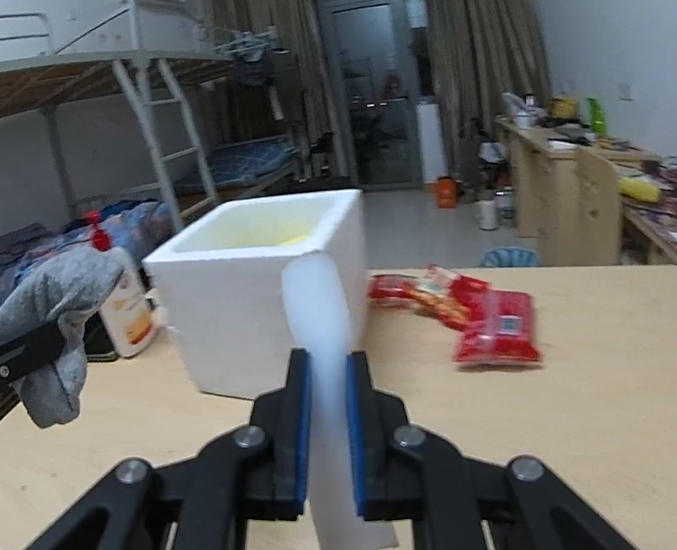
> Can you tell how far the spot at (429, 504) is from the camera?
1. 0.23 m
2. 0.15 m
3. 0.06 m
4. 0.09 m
3.
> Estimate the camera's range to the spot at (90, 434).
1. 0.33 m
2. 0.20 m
1.
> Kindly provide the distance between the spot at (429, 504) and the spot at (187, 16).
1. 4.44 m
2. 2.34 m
1.
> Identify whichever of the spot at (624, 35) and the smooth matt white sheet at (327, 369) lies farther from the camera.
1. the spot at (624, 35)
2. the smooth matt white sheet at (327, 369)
1.
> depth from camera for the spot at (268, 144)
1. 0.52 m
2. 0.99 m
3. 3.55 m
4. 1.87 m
3.
